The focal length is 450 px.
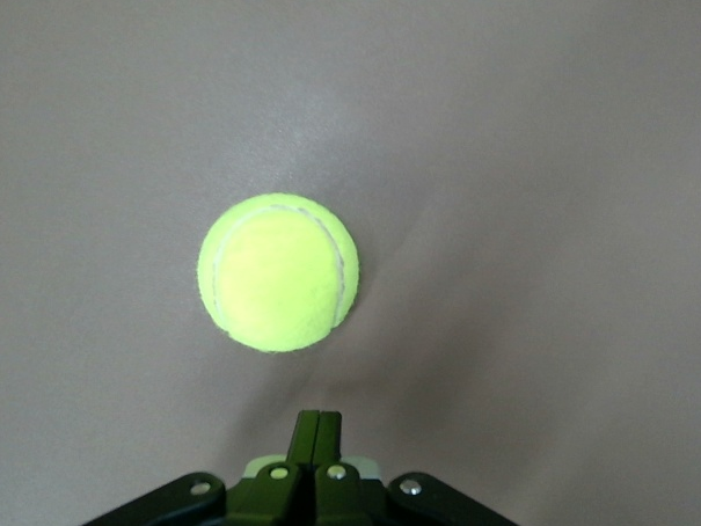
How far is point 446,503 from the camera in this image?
103 millimetres

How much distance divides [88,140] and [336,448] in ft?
0.604

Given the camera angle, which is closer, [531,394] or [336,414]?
[336,414]

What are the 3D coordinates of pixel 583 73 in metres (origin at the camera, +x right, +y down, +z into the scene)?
(0.117, -0.095, 0.226)

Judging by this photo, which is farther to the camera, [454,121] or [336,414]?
[454,121]

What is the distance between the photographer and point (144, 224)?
216 millimetres

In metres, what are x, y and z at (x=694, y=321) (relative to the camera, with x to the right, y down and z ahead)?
(0.180, 0.031, 0.234)

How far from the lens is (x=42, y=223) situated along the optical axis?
0.698 ft

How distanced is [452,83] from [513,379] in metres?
0.152

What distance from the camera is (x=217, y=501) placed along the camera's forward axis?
107 mm

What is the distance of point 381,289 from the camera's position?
0.224m

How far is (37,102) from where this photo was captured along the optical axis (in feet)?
0.691

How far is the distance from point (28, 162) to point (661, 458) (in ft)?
1.155

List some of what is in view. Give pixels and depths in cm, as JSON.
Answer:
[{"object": "ball", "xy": [279, 271], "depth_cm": 16.9}]

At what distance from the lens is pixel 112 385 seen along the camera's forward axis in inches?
8.56

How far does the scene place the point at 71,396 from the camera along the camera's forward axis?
21.6 centimetres

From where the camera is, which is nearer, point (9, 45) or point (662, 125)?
point (9, 45)

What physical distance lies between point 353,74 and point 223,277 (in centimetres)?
12.1
